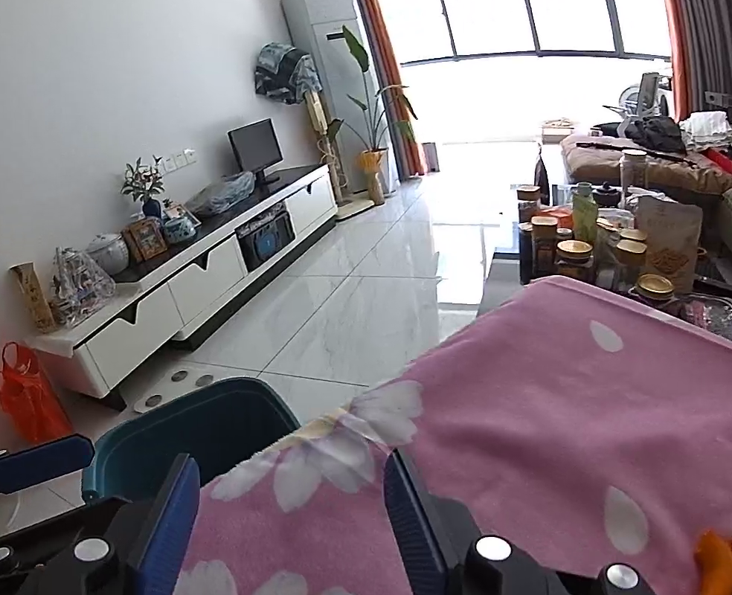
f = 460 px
From where the picture was taken, point <408, 370> is about 1.0 feet away.
Point <55, 330> has a depth from the camera of 4.6 feet.
Between point <280, 252> and point <337, 56>, the one that lies farther from the camera is point <337, 56>.
From where the picture was taken, point <405, 329> is about 5.6 feet away.
Looking through the camera, point <588, 297> is about 1.2 feet away.
